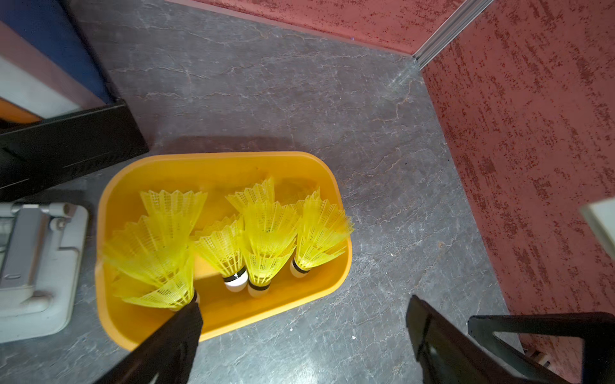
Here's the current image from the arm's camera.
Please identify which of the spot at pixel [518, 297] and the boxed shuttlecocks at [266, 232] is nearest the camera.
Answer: the boxed shuttlecocks at [266, 232]
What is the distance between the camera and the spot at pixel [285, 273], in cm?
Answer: ~29 cm
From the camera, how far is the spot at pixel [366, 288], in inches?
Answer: ~13 in
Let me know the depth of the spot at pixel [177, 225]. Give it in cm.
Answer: ~21 cm
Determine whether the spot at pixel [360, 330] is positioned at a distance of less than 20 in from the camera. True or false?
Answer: true
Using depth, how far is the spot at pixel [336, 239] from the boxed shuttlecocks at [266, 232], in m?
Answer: ~0.08 m
